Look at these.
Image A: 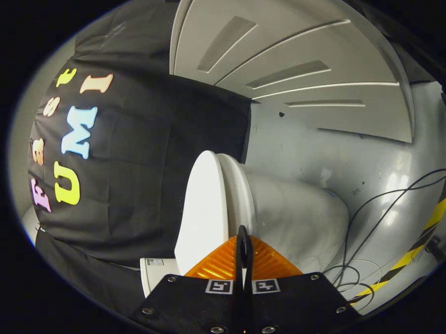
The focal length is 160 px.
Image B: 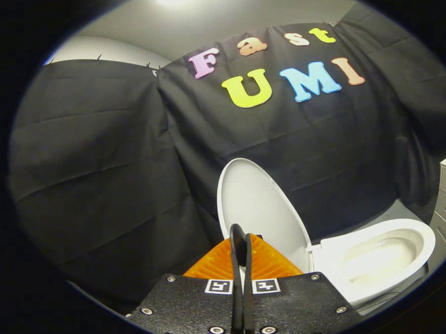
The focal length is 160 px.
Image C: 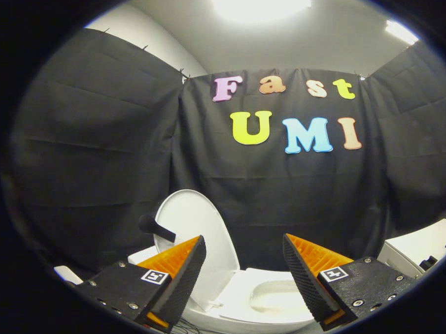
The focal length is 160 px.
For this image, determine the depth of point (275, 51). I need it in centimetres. Approx. 159.0 centimeters
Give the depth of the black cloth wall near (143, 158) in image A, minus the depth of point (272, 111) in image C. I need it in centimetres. -15.2 centimeters
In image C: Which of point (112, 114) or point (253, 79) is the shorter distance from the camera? Point (112, 114)
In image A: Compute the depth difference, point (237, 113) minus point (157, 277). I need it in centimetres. Approx. 79.8 centimeters
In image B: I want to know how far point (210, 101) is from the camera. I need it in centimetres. Approx. 98.5 centimeters
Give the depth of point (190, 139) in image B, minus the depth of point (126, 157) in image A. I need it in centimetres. 15.9 centimeters
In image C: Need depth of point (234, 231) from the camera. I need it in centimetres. Approx. 111.2 centimeters
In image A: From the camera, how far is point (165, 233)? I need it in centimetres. Approx. 102.4 centimeters
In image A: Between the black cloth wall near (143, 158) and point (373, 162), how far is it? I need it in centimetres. Approx. 115.3 centimeters
